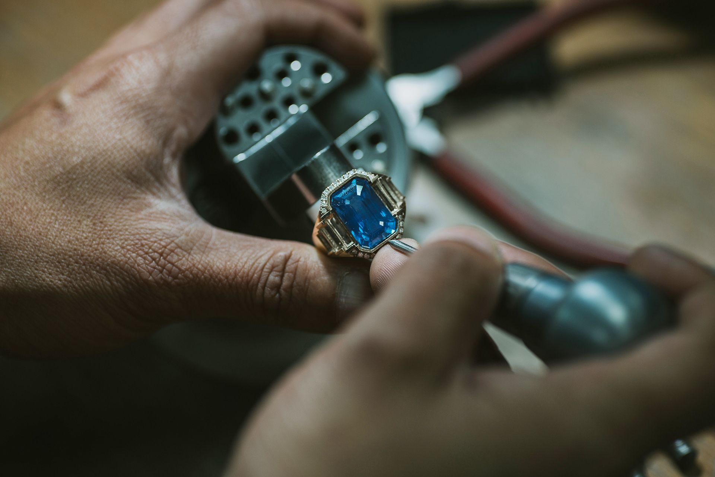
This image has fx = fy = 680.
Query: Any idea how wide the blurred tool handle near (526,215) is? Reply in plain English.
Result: The width across the blurred tool handle near (526,215) works out to 1.2 cm.
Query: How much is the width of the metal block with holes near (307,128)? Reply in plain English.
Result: The width across the metal block with holes near (307,128) works out to 5.8 cm.
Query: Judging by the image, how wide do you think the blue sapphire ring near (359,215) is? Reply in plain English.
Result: Measured across, the blue sapphire ring near (359,215) comes to 2.5 cm.
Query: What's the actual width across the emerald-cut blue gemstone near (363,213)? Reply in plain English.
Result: The emerald-cut blue gemstone near (363,213) is roughly 1.1 cm across.
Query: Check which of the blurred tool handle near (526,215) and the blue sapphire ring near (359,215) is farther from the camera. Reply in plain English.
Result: Between the blurred tool handle near (526,215) and the blue sapphire ring near (359,215), the one lying at greater depth is the blurred tool handle.
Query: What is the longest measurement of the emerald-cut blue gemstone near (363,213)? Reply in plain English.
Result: The length of the emerald-cut blue gemstone near (363,213) is about 1.7 cm.
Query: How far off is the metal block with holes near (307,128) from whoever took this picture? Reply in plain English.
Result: Seen from the camera, the metal block with holes near (307,128) lies at a depth of 19.6 cm.
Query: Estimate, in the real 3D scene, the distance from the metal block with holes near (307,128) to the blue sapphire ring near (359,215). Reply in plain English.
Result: The segment joining the metal block with holes near (307,128) and the blue sapphire ring near (359,215) has a length of 3.8 cm.
